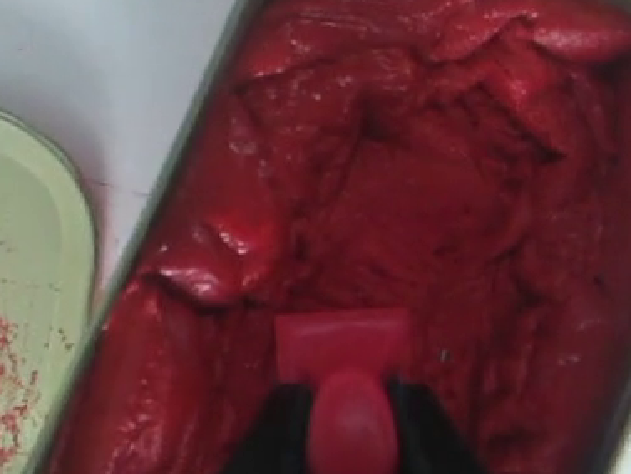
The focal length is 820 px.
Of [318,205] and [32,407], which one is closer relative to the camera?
[318,205]

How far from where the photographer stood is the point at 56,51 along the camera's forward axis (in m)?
0.163

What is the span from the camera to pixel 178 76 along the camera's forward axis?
0.529 feet

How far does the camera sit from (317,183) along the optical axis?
0.128m

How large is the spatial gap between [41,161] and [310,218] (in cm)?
6.6

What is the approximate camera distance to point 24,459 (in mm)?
183

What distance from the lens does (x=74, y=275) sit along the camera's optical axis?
171 mm

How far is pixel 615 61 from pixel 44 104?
108mm

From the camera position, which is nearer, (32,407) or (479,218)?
(479,218)

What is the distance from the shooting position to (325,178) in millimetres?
129

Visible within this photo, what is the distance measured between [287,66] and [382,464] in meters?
0.065

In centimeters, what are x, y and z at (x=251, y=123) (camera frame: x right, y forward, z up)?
(-1.0, 12.8, 1.8)

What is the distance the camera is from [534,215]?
130 millimetres

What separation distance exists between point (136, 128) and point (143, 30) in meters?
0.019

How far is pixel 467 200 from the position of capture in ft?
0.425

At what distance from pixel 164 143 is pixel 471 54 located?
6.5 centimetres

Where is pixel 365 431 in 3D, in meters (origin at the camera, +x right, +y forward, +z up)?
(0.006, 0.094, -0.022)

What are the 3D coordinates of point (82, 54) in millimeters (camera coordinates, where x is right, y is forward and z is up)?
(-45, 163, 36)

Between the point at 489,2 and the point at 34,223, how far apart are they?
3.95 inches

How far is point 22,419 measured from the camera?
181 mm

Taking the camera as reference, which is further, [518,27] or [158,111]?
[158,111]
